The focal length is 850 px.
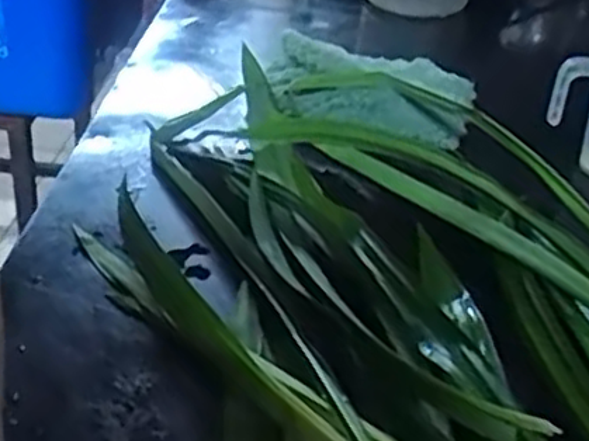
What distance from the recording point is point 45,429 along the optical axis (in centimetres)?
36.1

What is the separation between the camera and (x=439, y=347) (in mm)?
399

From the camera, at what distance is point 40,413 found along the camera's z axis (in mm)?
367

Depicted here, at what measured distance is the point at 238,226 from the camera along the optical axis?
45.9 centimetres

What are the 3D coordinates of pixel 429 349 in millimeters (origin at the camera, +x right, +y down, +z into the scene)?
(63, 60, 402)

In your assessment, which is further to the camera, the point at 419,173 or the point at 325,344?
the point at 419,173

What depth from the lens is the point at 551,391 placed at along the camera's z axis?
393 millimetres

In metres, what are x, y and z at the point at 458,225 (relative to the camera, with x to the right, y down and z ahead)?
(0.090, 0.003, 0.471)

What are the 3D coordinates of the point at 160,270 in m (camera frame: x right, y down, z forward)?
(-0.066, 0.025, 0.424)

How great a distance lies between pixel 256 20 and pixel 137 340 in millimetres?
450

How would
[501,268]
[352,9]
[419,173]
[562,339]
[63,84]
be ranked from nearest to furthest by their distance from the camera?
[562,339], [501,268], [419,173], [352,9], [63,84]

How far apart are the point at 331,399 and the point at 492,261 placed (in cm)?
14.0

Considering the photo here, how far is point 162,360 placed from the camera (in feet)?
1.294

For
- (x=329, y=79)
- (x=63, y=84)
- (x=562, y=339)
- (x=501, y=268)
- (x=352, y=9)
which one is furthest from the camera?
(x=63, y=84)

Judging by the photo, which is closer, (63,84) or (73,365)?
(73,365)

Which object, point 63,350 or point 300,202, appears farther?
point 300,202

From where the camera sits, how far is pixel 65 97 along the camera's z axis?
1337 millimetres

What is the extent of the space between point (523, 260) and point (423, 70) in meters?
0.228

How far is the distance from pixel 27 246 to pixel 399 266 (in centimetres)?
20.0

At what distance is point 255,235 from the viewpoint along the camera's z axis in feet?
1.488

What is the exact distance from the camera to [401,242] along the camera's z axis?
19.06 inches

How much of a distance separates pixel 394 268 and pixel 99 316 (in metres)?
0.150

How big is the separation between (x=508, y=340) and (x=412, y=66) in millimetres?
264
